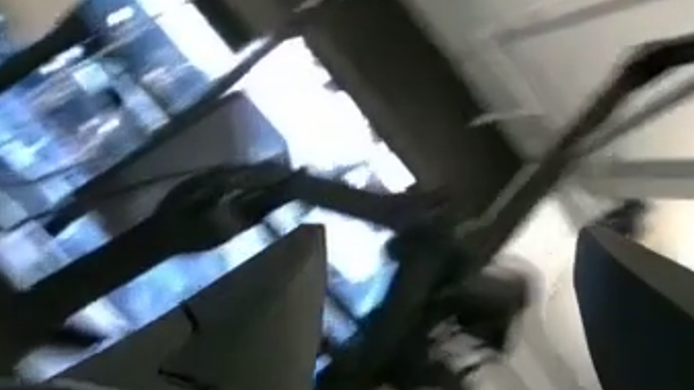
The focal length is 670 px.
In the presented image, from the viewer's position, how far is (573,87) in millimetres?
3465

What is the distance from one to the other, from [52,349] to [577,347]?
3.166m

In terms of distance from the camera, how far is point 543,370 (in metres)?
3.703

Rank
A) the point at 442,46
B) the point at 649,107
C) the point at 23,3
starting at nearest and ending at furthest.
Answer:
the point at 23,3 → the point at 649,107 → the point at 442,46

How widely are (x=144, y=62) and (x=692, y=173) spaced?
2.843 metres

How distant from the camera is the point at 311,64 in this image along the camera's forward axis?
3.705 m

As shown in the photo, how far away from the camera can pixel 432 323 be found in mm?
627

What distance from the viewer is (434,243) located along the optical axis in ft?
2.110

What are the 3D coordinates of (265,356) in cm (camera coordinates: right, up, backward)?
(-0.9, -1.7, -7.4)

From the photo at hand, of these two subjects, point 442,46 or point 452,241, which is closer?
point 452,241

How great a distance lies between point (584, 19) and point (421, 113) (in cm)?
112.7

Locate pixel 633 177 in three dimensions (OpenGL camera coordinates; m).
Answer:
(1.598, 0.096, -3.613)

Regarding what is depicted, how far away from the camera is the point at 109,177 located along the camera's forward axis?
1.189 m

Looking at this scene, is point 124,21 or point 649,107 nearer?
point 649,107

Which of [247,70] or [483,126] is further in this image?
[483,126]

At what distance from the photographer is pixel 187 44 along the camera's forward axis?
138.09 inches

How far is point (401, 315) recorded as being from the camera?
0.611 metres

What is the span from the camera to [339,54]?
3751 mm

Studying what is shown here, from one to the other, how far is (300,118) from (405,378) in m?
3.164

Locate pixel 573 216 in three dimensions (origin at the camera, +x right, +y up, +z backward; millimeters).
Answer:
(1378, -129, -3976)

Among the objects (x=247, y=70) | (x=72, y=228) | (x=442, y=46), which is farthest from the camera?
(x=442, y=46)

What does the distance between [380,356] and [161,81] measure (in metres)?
3.136

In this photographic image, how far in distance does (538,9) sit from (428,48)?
836mm
